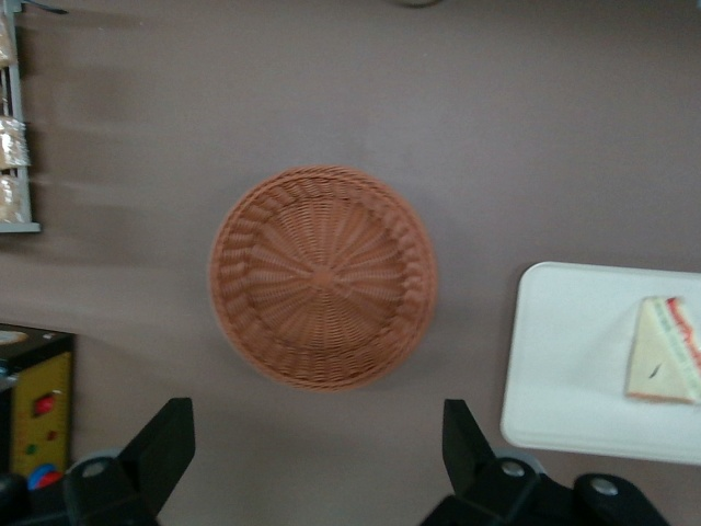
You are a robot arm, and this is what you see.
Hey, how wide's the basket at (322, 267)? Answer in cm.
28.9 cm
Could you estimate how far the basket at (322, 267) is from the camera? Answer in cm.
Looks like 58.4 cm.
